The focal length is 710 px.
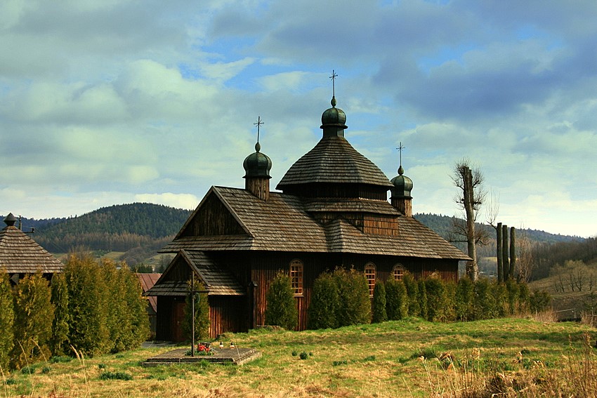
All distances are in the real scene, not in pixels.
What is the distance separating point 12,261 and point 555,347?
1706 cm

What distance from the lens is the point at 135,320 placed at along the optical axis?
74.2 ft

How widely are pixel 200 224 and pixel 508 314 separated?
57.5 feet

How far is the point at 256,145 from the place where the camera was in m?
31.3

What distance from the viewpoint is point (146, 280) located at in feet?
166

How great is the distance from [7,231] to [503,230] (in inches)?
1206

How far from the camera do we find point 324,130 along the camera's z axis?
117 ft

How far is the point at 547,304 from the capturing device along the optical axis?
3997cm

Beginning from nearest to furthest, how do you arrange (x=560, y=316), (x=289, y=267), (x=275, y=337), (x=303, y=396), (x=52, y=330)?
(x=303, y=396)
(x=52, y=330)
(x=275, y=337)
(x=289, y=267)
(x=560, y=316)

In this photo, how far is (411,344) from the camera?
822 inches

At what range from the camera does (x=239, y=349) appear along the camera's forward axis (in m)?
19.0

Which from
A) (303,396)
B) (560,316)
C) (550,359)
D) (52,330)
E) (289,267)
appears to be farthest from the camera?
(560,316)

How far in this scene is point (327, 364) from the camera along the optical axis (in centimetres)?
1678

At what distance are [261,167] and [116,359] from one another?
536 inches

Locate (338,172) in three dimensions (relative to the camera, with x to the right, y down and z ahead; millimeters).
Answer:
(1831, -1232, 32594)

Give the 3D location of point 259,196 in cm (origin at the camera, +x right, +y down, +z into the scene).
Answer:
(-170, -9, 3081)

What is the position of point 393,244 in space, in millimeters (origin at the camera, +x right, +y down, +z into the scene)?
(4371, 2097, 32438)

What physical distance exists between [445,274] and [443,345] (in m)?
16.7

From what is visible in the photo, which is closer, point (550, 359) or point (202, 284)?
point (550, 359)

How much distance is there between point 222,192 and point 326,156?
5.99m

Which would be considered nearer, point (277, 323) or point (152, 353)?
point (152, 353)

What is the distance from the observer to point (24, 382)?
1415 centimetres

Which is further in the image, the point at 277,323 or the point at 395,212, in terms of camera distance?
the point at 395,212
